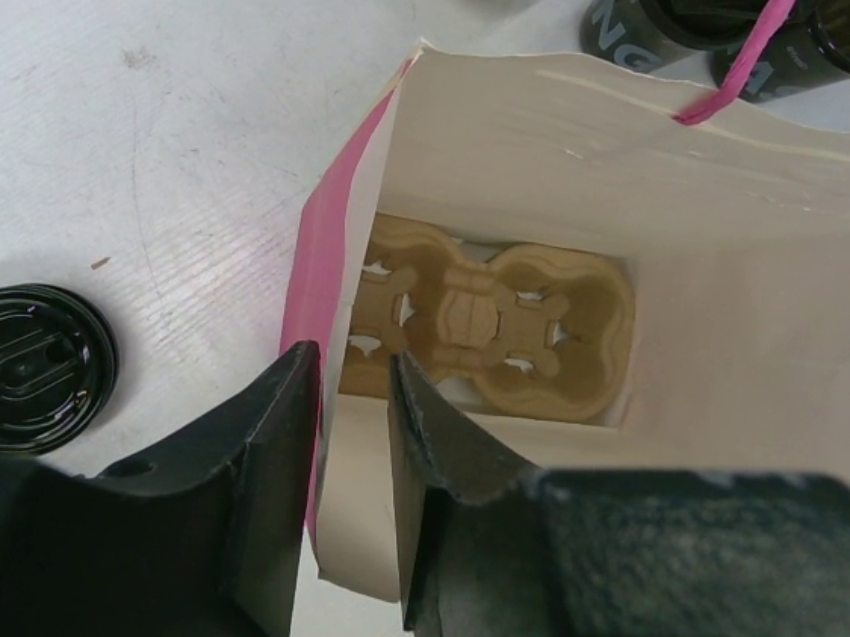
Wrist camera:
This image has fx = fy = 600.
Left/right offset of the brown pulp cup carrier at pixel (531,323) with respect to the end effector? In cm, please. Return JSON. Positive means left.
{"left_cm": -10.9}
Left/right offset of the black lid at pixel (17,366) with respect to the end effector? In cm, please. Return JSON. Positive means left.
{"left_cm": 18.8}
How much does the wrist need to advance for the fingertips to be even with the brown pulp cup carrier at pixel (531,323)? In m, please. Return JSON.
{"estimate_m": 0.155}
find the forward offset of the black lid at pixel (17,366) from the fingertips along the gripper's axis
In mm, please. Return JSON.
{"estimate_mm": 86}
